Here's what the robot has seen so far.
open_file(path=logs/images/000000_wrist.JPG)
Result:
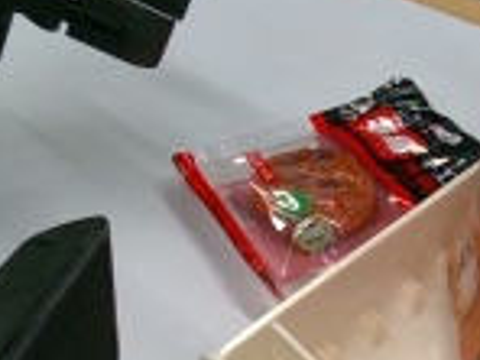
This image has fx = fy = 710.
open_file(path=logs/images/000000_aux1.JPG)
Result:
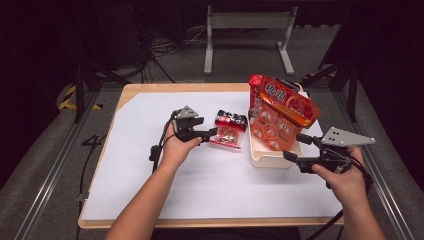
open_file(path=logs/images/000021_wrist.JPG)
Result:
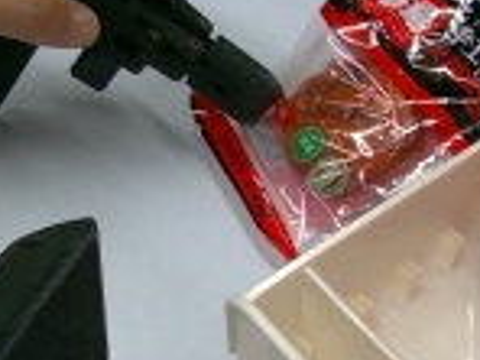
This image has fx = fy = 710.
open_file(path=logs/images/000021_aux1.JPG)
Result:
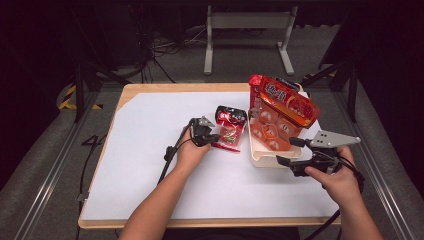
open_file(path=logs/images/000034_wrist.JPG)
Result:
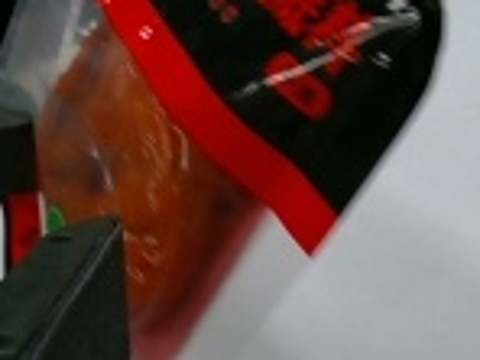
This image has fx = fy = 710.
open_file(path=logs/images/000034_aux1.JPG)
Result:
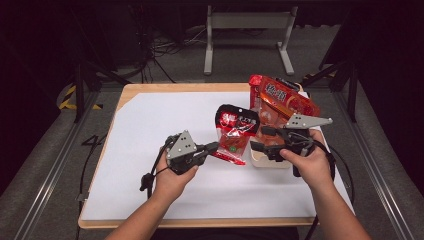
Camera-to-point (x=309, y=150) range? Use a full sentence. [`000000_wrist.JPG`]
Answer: Point (x=309, y=150) appears at a camera distance of 37.4cm.
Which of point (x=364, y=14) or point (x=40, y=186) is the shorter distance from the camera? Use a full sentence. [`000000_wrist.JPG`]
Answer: Between point (x=364, y=14) and point (x=40, y=186), the lens is nearest to point (x=40, y=186).
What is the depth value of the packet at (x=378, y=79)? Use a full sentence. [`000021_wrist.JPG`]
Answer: The scene depth at the packet at (x=378, y=79) is 31.9cm.
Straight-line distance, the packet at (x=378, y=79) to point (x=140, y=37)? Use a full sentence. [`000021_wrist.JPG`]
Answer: The distance of the packet at (x=378, y=79) from point (x=140, y=37) is about 10.6cm.
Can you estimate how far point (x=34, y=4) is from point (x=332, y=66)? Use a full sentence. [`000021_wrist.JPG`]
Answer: The direct distance between point (x=332, y=66) and point (x=34, y=4) works out to 13.3cm.
